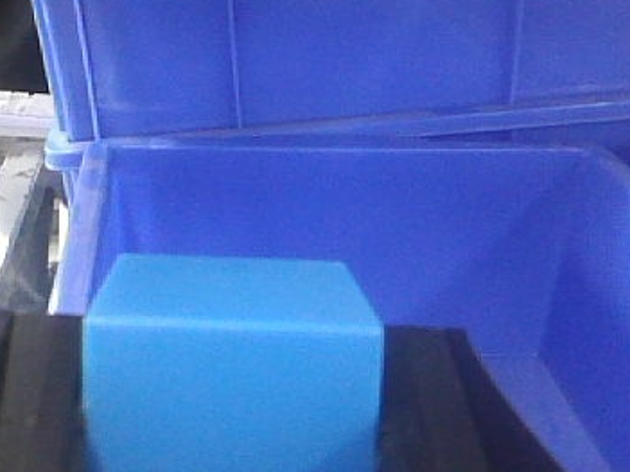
### What depth would a depth sensor at the camera report for the blue block near (230, 419) (centimetres)?
10.5 cm.

### Tell me the distance between the camera and the open blue bin near (334, 189). Use centimetres.
61.4 cm.

